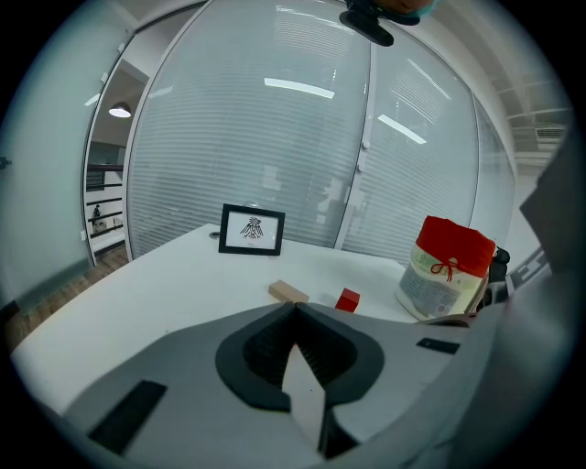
Which of these is closer to the viewer: the spot at pixel (276,128) or the spot at pixel (381,213)?
A) the spot at pixel (381,213)
B) the spot at pixel (276,128)
B
Given 41 inches, is the spot at pixel (384,169) nearer the camera than that?
A) No
B) Yes
B
Less than 42 inches from the camera: is that where the spot at pixel (370,246) is?
A) Yes
B) No
A
what depth is the spot at pixel (179,265) at
A) 4.8 inches
B) 8.1 inches
B
in the picture how much farther away the spot at pixel (246,139) is than the spot at pixel (172,244)
A) 3.3 inches
B) 6.6 inches
B
The spot at pixel (276,128) to the spot at pixel (246,139), how far?
A) 8.1 inches
B) 4.4 inches
C) 15.1 inches
D) 2.4 inches
B
